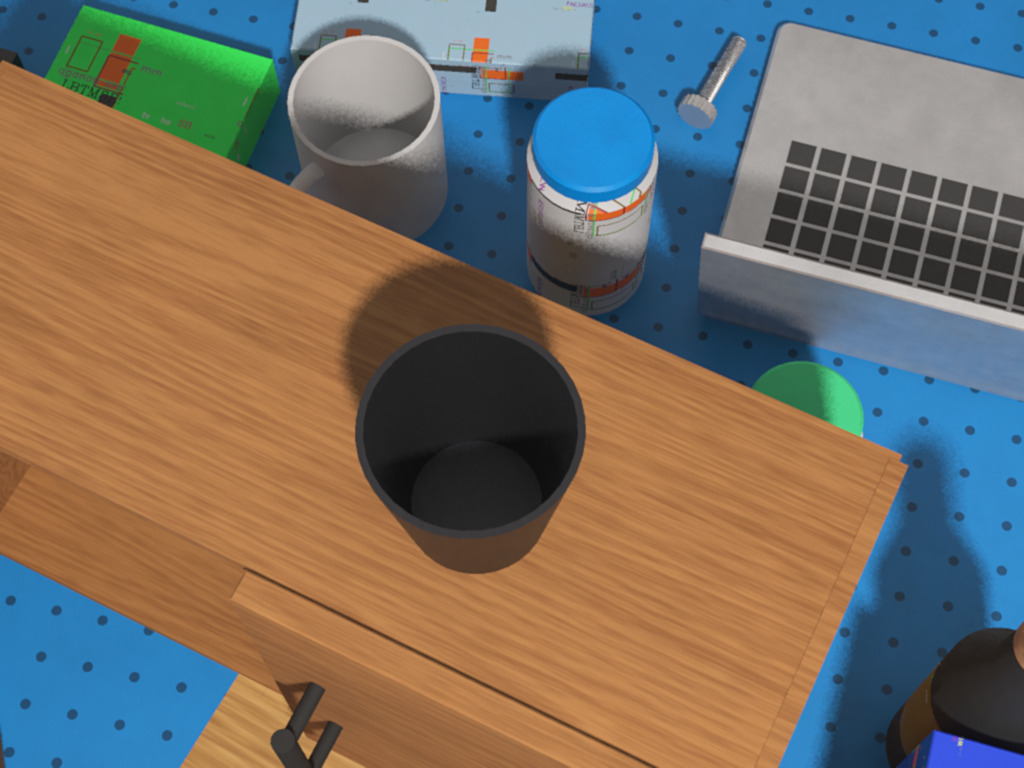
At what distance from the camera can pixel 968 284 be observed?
104.6 cm

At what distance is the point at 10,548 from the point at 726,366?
42.9cm

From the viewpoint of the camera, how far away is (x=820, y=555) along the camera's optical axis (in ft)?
2.325

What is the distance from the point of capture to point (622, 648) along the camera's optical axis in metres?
0.694

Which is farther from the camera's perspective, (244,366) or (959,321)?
(959,321)

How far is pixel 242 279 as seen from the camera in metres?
0.761

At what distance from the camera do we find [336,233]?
770 mm

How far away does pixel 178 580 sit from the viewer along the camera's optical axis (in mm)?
982

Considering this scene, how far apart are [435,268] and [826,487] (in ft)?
0.633

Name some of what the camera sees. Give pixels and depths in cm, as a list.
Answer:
- cup (471, 443): 72.5 cm
- box (169, 81): 107.9 cm

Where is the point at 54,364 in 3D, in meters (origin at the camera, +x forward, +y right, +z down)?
(0.746, -0.196, -0.008)

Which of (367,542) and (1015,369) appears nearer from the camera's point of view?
(367,542)

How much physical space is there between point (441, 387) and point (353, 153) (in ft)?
1.448

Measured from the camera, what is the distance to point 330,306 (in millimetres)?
755

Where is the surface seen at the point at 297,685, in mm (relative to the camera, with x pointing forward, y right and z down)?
(812, -100, 141)

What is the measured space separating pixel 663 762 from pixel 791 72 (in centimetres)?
56.5

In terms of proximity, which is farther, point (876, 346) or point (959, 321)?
point (876, 346)

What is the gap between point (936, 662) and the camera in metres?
0.968
